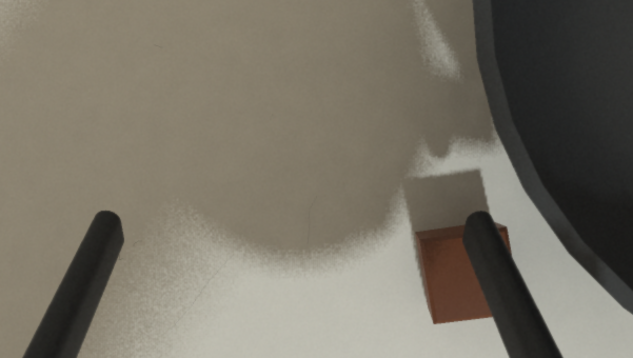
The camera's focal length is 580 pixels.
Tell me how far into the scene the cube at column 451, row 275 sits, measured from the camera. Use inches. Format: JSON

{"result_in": 5.0}

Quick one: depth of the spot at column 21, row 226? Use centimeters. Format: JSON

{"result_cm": 15.9}

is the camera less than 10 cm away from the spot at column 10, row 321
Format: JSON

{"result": false}

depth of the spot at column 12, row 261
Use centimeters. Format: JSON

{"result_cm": 15.9}

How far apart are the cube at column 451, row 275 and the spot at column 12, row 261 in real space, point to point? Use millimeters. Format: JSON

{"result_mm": 118}

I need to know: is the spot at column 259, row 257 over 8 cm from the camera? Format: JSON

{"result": true}

